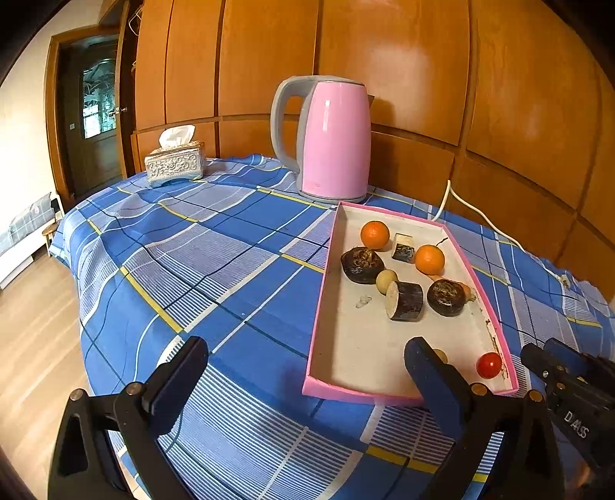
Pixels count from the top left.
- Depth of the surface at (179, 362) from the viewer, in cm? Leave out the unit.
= 8.0
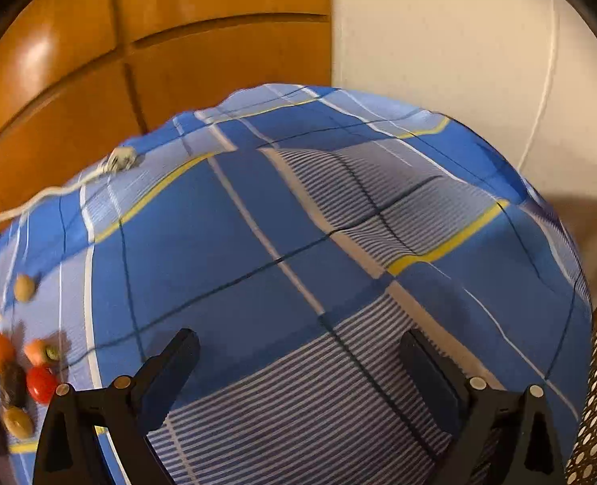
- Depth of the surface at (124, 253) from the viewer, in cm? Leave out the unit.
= 15.0
